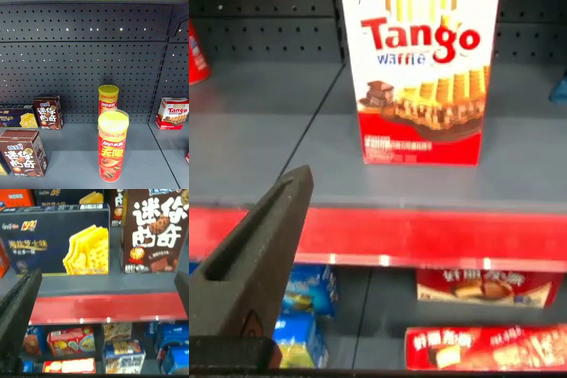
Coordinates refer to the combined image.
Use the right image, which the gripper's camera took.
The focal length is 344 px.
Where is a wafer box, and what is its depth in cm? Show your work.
Position in the image: (421, 79)
Opposite edges: (354, 82), (490, 82)
Apparent span = 490 - 354 = 136 px
Real span ≈ 10.7 cm
Depth = focal length * real span / apparent span = 344 * 10.7 / 136 = 27.1 cm
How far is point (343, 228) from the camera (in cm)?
26.7
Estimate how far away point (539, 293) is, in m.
0.628
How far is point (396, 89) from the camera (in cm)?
27.0
